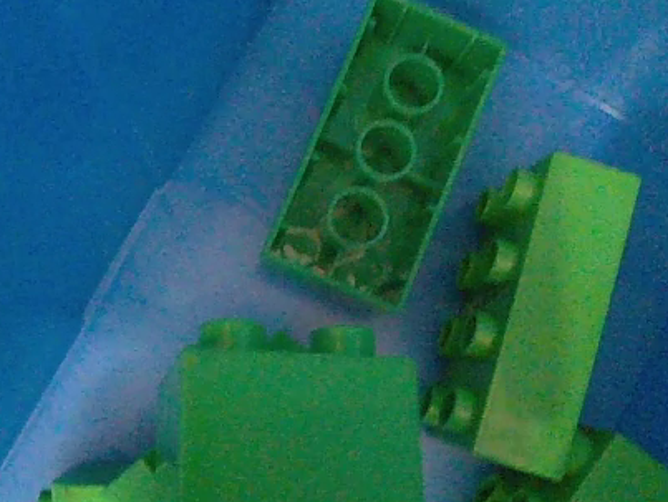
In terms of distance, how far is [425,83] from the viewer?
5.75 inches

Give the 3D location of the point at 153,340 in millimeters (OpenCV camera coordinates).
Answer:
(-43, 21, 150)

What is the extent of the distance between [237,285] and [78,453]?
0.054 m

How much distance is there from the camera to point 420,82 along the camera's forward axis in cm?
14.7

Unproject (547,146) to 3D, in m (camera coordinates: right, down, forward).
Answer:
(0.053, -0.025, 0.169)

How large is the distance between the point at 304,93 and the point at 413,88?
0.029m

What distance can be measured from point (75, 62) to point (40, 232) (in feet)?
0.096

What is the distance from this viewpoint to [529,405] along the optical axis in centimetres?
12.9

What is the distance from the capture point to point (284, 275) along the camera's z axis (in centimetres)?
15.6

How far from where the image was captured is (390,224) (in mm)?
148

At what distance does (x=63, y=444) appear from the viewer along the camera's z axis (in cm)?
14.3

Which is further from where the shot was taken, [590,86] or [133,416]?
[590,86]

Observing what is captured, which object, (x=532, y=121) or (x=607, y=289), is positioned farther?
(x=532, y=121)

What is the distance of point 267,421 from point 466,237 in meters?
0.096

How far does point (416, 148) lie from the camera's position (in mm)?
150

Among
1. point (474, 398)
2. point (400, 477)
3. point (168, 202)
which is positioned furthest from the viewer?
point (168, 202)

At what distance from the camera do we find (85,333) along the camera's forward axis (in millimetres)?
148

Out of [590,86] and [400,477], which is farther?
[590,86]

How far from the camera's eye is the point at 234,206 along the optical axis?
6.20 inches

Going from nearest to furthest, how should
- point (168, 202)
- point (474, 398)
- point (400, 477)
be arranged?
1. point (400, 477)
2. point (474, 398)
3. point (168, 202)

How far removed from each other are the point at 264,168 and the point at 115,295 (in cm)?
4.7

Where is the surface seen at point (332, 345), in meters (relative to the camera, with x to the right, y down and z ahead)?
(0.000, 0.014, 0.092)
